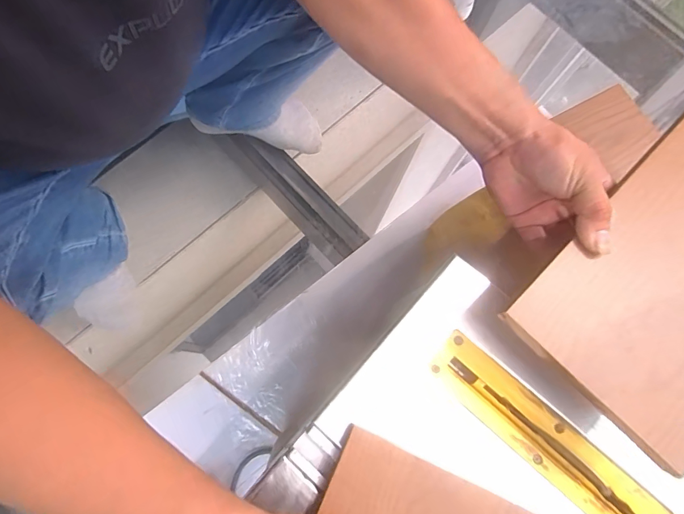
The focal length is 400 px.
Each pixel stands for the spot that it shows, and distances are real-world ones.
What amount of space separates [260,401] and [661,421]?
0.475 m

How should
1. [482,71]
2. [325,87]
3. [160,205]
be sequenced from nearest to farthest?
[482,71] → [160,205] → [325,87]

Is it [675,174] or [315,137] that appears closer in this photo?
[315,137]

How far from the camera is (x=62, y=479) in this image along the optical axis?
208 mm

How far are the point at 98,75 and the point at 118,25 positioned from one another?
0.035 meters

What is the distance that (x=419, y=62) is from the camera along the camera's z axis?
13.60 inches

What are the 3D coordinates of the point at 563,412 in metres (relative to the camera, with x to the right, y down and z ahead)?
(0.195, 0.139, 0.365)

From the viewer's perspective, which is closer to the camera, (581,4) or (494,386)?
(494,386)

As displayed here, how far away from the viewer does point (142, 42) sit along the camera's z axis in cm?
28.4

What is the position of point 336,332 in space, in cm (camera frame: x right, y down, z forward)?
(-1.1, 12.2, 63.3)

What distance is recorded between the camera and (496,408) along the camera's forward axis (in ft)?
1.188

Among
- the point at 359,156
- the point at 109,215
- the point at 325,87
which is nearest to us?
the point at 109,215

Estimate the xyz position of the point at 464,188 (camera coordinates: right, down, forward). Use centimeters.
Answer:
(20.4, -11.5, 69.8)

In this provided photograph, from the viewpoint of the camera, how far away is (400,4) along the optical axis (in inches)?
13.04

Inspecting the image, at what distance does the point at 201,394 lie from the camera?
58.8cm

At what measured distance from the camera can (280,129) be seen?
2.218ft

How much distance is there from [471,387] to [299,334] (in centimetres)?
32.1

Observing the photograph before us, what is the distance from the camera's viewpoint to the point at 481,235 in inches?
18.83

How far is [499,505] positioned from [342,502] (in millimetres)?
125

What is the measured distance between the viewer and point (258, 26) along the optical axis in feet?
1.464

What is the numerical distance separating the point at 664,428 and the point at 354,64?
88.7cm

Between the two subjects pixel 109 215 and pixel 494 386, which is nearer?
pixel 494 386

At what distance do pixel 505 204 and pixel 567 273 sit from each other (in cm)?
8.3
